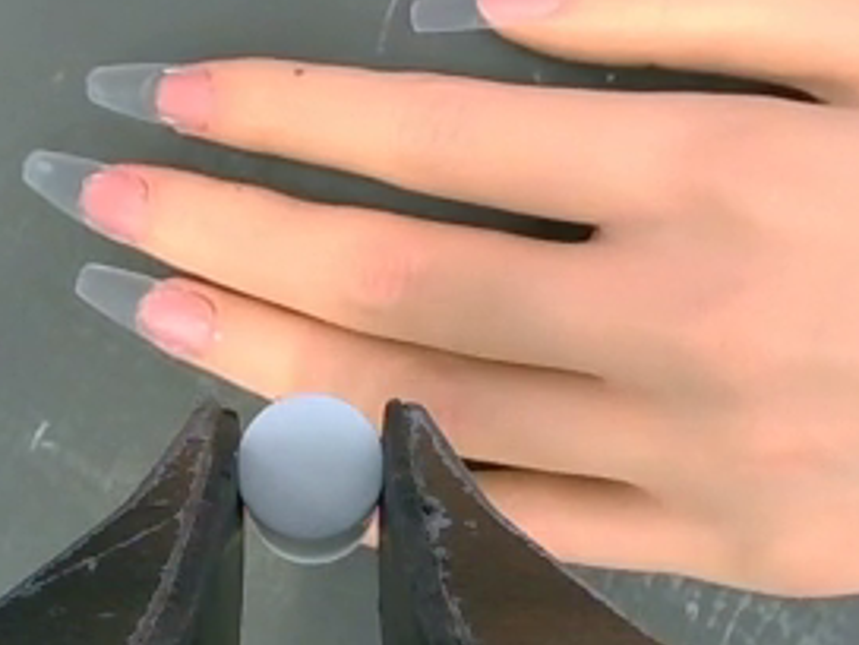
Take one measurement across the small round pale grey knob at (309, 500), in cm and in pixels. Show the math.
Real size ~ 1.7 cm
Endpoints: (309, 396), (309, 564)
Size in pixels = 564 - 396 = 168 px
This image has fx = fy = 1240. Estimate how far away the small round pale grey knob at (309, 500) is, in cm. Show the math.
Depth = focal length * real size / size in pixels = 1240 * 1.7 / 168 = 12.5 cm
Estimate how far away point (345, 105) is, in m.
0.18
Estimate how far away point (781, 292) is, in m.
0.16
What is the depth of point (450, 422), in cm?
17.6
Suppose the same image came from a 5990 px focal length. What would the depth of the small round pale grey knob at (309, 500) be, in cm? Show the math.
Depth = focal length * real size / size in pixels = 5990 * 1.7 / 168 = 60.6 cm
